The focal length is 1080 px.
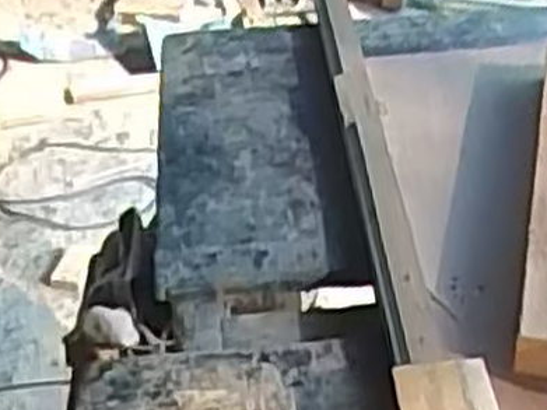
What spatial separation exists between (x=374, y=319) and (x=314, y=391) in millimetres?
98

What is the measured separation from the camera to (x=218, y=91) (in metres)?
1.14

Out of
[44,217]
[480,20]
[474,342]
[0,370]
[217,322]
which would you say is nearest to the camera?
[474,342]

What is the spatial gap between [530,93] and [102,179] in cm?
172.3

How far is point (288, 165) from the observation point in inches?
40.24

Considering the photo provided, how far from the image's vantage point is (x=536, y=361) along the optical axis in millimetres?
762

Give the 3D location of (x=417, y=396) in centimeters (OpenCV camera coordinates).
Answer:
(9.5, 12.7, 70.7)

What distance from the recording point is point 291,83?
3.730 ft

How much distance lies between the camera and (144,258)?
0.95 metres

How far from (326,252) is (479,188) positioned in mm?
171

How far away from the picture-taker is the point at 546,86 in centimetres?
102.5

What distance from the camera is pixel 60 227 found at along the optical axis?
2.51 meters

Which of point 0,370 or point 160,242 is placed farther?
point 0,370

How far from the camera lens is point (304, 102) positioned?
1104 millimetres

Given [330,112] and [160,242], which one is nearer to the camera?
[160,242]

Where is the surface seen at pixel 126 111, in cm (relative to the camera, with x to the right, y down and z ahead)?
(-37.7, -24.1, 284.4)

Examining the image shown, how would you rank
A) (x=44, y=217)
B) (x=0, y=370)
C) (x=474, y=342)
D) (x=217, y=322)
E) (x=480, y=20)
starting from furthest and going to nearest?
(x=44, y=217), (x=0, y=370), (x=480, y=20), (x=217, y=322), (x=474, y=342)

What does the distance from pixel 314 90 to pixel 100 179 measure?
1.61 meters

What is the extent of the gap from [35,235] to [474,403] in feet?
6.25

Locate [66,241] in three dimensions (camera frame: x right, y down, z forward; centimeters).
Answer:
(-46.4, 8.3, 247.1)

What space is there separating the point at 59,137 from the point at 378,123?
76.78 inches

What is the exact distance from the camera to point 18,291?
7.648 feet

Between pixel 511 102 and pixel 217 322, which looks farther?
pixel 511 102
